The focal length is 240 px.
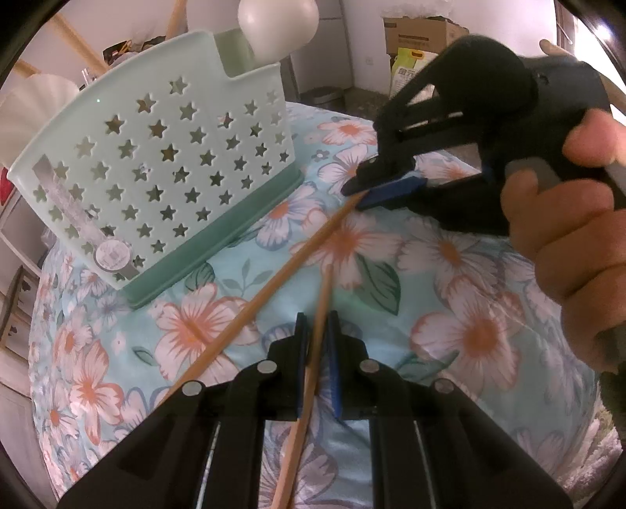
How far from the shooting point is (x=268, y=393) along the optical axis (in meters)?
0.07

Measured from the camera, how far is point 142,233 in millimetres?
119

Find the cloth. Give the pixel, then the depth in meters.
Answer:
[450,251], 0.126 meters

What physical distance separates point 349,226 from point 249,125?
0.298ft

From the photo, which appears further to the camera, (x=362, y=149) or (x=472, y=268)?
(x=362, y=149)

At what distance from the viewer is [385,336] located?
0.351ft

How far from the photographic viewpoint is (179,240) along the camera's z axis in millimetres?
140

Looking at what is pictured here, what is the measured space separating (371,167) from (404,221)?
0.132 feet

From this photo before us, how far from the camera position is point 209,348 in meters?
0.11

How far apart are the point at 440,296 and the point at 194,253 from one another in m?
0.15

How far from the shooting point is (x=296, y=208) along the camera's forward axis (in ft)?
0.56

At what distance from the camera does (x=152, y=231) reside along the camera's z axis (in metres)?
0.12

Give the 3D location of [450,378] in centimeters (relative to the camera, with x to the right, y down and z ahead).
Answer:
(6.4, 5.4, 8.9)

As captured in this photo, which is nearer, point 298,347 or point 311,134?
point 298,347

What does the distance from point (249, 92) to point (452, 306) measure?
165mm

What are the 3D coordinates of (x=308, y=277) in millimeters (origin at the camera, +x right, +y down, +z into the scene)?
(-2, 8, 133)

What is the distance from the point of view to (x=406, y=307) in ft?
0.37

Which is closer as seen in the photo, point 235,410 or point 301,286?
point 235,410
